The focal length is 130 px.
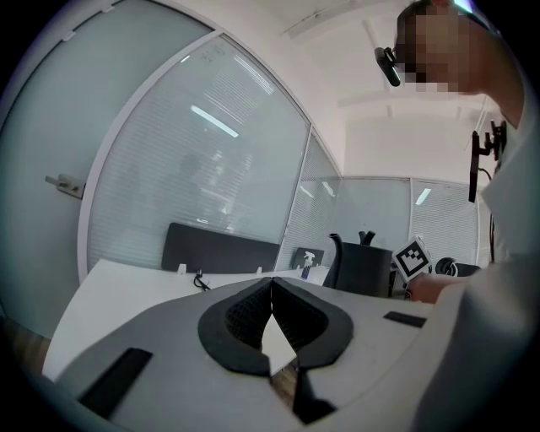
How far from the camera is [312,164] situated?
4.450 feet

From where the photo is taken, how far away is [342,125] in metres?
2.110

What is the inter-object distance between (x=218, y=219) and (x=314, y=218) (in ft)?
3.762

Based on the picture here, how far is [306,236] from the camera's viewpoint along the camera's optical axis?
1.428 metres

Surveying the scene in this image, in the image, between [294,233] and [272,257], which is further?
[294,233]

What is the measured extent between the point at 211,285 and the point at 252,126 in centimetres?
101.0

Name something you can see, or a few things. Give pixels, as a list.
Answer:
- kettle (358, 267)

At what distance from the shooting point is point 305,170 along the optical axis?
1.269 meters

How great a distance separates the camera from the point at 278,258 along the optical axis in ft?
3.677

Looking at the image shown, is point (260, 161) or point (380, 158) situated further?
point (380, 158)

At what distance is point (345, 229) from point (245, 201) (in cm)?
176.0

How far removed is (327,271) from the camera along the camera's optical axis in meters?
1.575

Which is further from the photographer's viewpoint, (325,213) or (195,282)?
(325,213)

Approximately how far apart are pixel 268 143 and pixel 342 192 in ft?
5.677

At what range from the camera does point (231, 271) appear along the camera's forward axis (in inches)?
29.96

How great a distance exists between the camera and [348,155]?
2.119 m

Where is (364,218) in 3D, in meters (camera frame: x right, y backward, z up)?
(1.464, -1.733, -0.035)

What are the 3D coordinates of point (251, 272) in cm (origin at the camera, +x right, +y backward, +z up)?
(-14.2, -87.8, -41.8)
